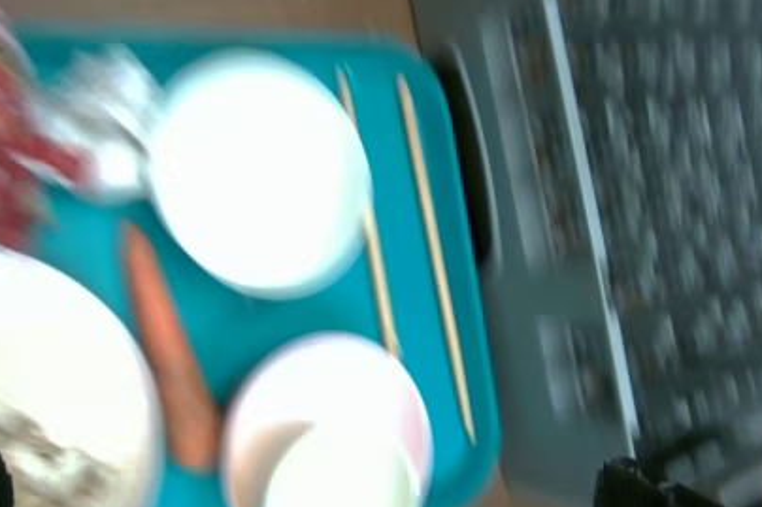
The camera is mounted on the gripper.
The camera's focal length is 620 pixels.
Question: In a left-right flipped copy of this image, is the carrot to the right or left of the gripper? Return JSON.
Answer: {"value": "right"}

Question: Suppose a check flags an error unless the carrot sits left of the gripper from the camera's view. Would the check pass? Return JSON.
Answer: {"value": "yes"}

